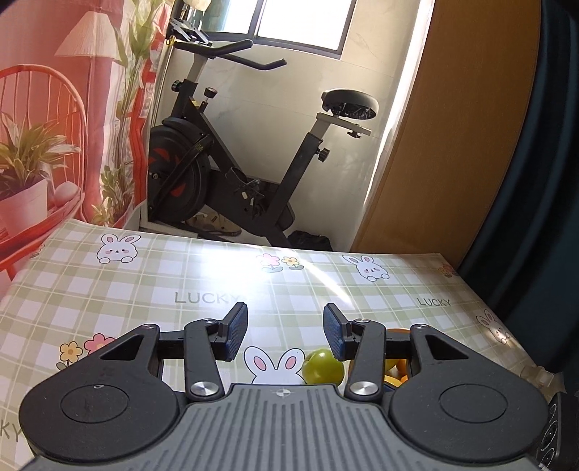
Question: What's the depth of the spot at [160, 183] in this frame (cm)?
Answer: Around 111.7 cm.

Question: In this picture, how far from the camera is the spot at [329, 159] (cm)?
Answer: Maybe 132.0 cm.

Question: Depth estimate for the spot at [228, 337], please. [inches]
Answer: I'd say 4.0 in.

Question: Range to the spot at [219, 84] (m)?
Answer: Approximately 1.145 m.

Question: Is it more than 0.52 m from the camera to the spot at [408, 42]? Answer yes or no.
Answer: yes

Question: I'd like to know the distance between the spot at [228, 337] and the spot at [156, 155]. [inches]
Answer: Best guess: 47.0 in.

